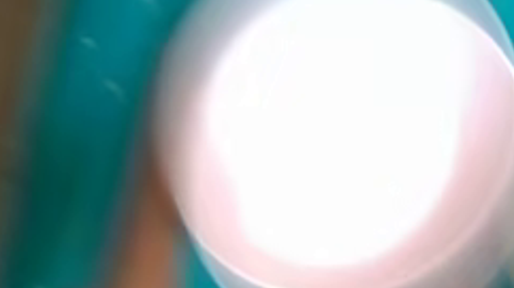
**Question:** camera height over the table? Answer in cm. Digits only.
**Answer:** 26.0

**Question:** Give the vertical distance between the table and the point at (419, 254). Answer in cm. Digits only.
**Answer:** 3.8

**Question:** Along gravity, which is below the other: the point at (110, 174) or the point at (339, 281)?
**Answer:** point at (110, 174)

